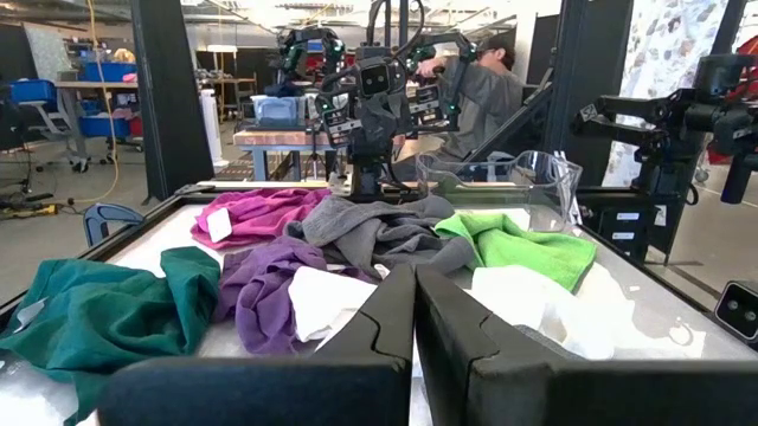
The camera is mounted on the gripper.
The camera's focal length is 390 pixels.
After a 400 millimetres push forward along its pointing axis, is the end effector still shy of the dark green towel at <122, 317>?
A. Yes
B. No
B
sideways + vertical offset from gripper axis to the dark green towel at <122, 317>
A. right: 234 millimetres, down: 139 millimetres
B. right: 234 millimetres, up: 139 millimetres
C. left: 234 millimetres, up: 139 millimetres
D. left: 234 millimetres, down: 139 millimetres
D
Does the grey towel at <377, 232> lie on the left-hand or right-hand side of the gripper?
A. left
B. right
A
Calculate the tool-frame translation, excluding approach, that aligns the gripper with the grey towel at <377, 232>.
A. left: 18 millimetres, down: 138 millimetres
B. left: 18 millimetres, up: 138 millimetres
A
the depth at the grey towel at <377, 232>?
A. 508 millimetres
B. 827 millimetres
A
